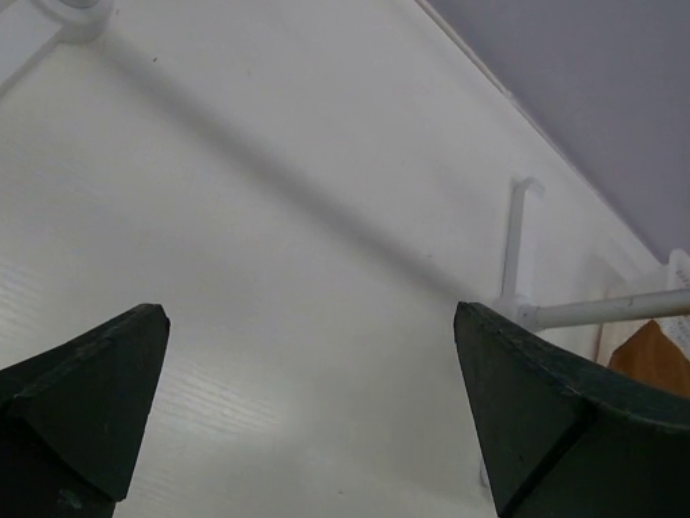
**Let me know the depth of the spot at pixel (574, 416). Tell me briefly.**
Its depth is about 8.1 cm.

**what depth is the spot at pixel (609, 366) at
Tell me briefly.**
The camera is 69.0 cm from the spot at pixel (609, 366).

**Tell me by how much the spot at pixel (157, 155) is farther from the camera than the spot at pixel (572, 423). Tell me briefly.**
Just about 30.5 cm.

